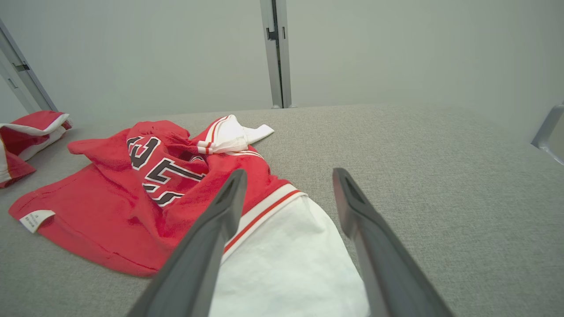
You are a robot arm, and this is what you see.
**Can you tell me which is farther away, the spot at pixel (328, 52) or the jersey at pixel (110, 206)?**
the spot at pixel (328, 52)

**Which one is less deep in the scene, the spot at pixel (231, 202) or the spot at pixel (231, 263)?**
the spot at pixel (231, 202)

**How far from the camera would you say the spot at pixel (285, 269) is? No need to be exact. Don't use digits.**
nineteen centimetres

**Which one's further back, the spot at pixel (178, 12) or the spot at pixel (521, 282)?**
the spot at pixel (178, 12)

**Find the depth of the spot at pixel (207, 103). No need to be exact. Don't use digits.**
eighty-six centimetres

